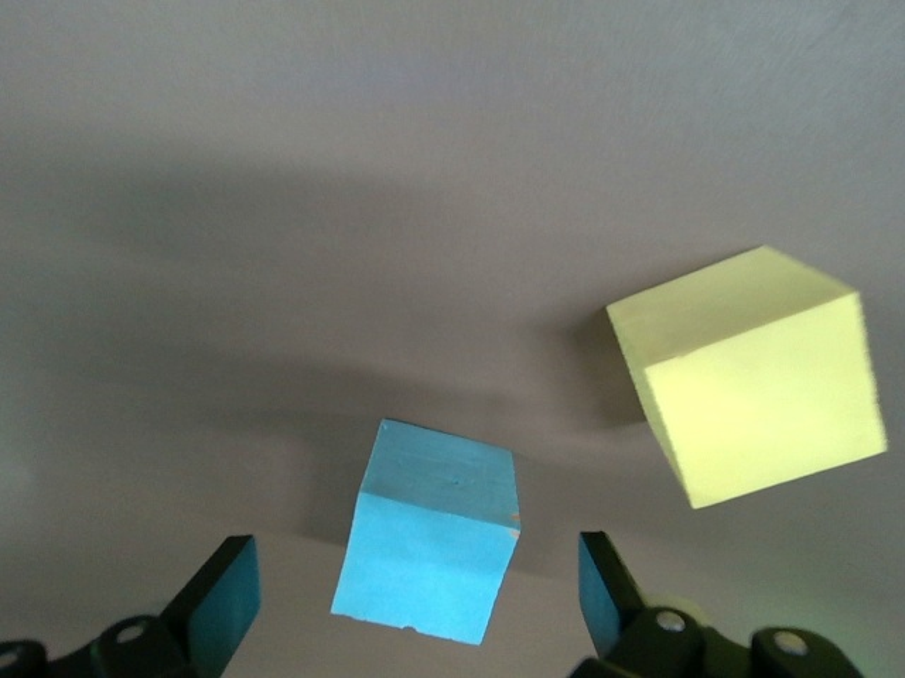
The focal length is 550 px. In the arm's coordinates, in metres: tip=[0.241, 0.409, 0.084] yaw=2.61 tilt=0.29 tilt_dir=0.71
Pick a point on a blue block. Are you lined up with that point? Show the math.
Blue block: pixel (434, 526)
Spot straight below the gripper: (448, 398)
Gap right in the picture ≈ 0.001 m
Gap up in the picture ≈ -0.019 m
Picture right, in the arm's axes = (cos(yaw), sin(yaw)) = (cos(2.61), sin(2.61)) = (-0.862, 0.507)
Picture up, in the arm's axes = (-sin(yaw), cos(yaw)) = (-0.507, -0.862)
Move = gap right · picture right + gap up · picture up = 0.001 · (-0.862, 0.507) + (-0.019) · (-0.507, -0.862) = (0.009, 0.017) m
New position = tip + move = (0.241, 0.409) + (0.009, 0.017) = (0.250, 0.426) m
Distance to move = √(0.009² + 0.017²) = 0.019 m
Lined up (within 0.02 m)? 0.019 < 0.02, so yes
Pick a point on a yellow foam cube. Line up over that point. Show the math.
Yellow foam cube: pixel (745, 353)
Spot straight below the gripper: (448, 398)
Gap right in the picture ≈ 0.097 m
Gap up in the picture ≈ 0.050 m
Picture right, in the arm's axes = (cos(yaw), sin(yaw)) = (cos(2.61), sin(2.61)) = (-0.862, 0.507)
Picture up, in the arm's axes = (-sin(yaw), cos(yaw)) = (-0.507, -0.862)
Move = gap right · picture right + gap up · picture up = 0.097 · (-0.862, 0.507) + 0.050 · (-0.507, -0.862) = (-0.109, 0.006) m
New position = tip + move = (0.241, 0.409) + (-0.109, 0.006) = (0.132, 0.415) m
Distance to move = √((-0.109)² + 0.006²) = 0.109 m
Already lined up (within 0.02 m)? 0.109 ≥ 0.02, so no
